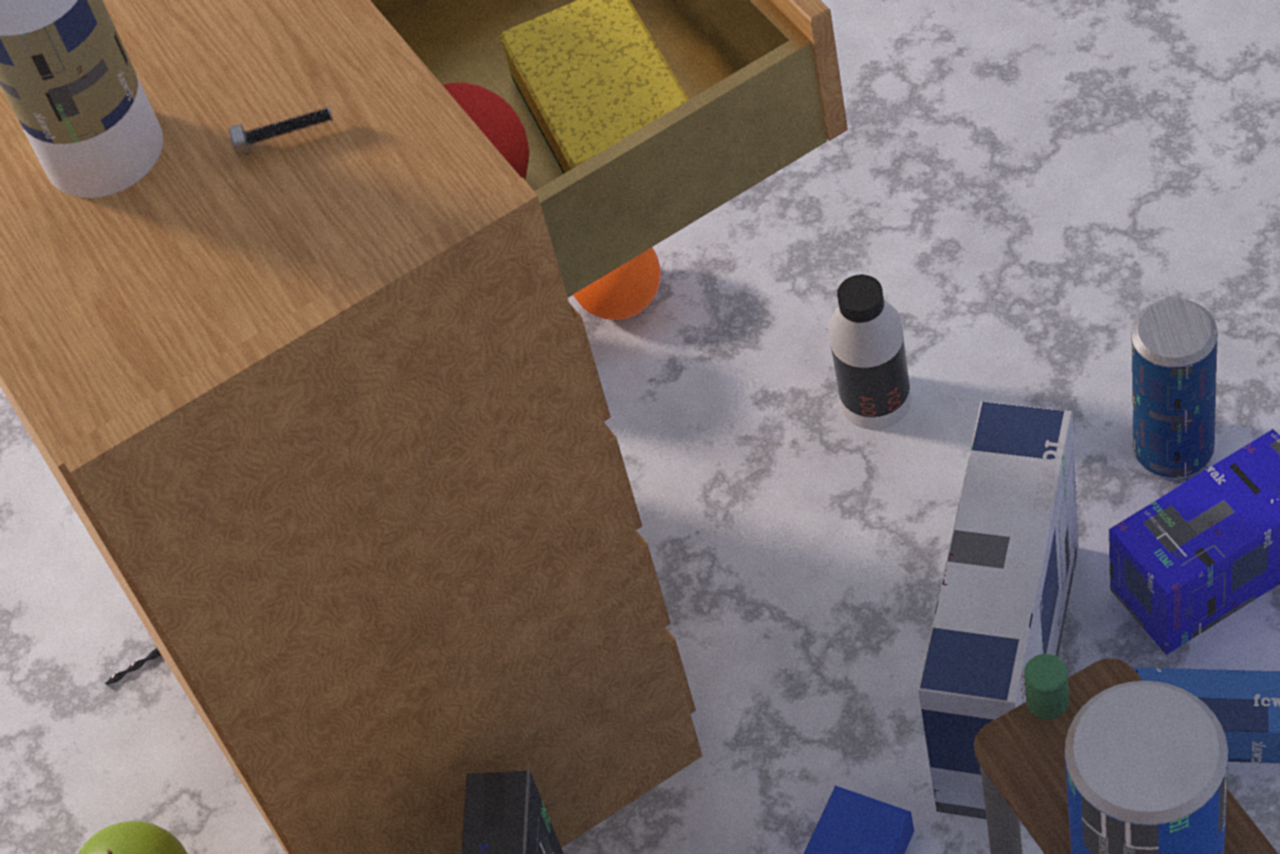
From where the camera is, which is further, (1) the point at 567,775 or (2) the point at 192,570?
(1) the point at 567,775

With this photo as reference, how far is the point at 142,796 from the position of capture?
1768mm

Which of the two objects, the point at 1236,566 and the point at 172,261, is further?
the point at 1236,566

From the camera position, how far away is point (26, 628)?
1.86m

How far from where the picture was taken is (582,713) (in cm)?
160.3

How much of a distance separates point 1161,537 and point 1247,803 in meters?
0.17

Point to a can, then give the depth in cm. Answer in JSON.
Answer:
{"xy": [1174, 387], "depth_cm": 169.3}

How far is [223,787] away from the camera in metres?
1.76

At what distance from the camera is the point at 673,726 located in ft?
5.49

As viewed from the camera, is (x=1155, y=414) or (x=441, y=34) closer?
(x=441, y=34)

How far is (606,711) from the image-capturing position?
5.303 ft

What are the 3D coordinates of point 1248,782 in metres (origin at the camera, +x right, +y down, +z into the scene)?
(0.371, 0.217, 1.650)

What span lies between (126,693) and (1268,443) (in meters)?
0.77

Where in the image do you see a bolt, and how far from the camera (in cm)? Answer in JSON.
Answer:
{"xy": [275, 129], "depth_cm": 130.3}

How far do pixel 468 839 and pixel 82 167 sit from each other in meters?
0.45

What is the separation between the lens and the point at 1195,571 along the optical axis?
1.65 m

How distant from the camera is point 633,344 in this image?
6.282ft

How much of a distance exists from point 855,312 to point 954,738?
0.31 metres

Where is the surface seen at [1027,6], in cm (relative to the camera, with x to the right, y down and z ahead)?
(29.2, -31.7, 203.7)
